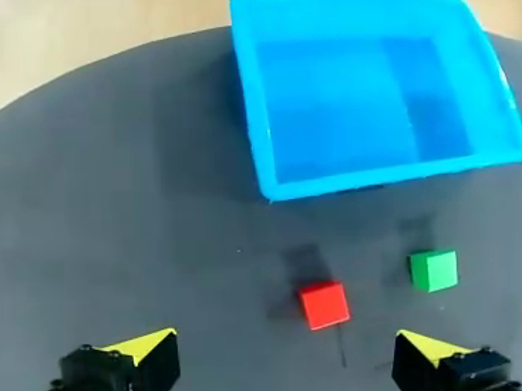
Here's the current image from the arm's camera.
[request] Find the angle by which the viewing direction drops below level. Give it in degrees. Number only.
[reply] 81
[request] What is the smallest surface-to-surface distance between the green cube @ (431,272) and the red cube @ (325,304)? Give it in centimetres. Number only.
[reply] 6.7
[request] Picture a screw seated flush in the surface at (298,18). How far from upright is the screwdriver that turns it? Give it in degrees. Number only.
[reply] 86
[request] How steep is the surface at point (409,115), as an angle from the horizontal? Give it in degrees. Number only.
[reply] 1
